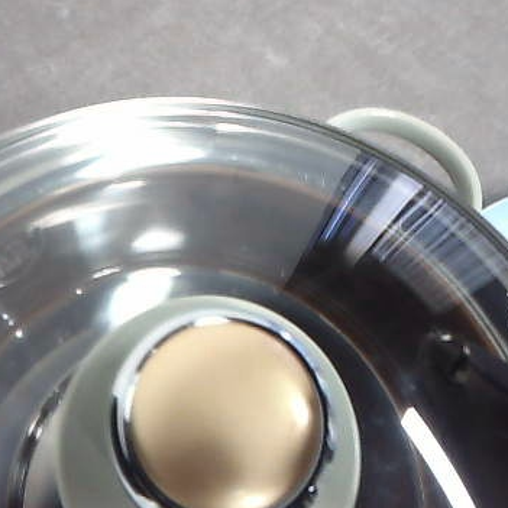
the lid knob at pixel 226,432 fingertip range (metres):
0.018
